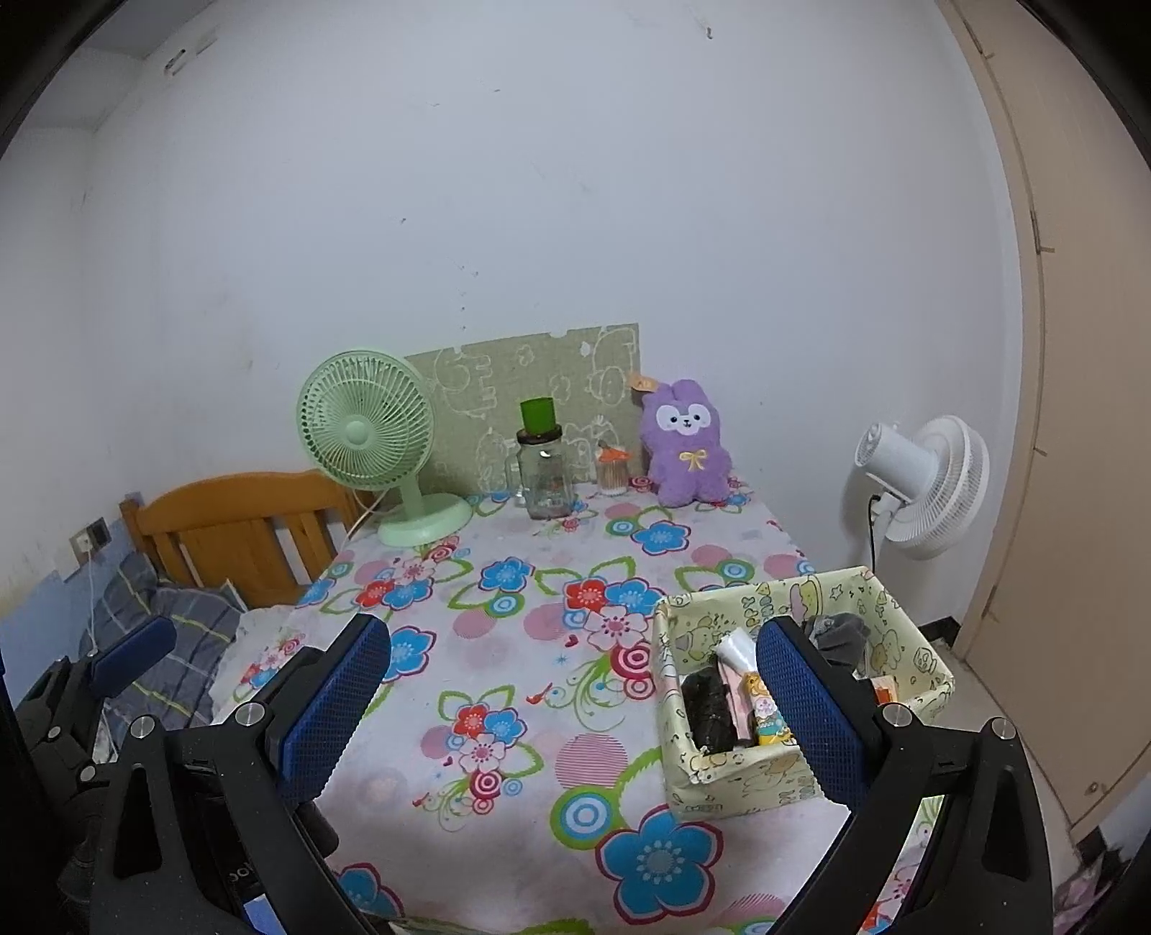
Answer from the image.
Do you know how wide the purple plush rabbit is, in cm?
13.3 centimetres.
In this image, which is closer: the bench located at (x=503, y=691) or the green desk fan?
The bench.
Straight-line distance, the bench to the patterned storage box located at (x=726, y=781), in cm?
24.4 centimetres.
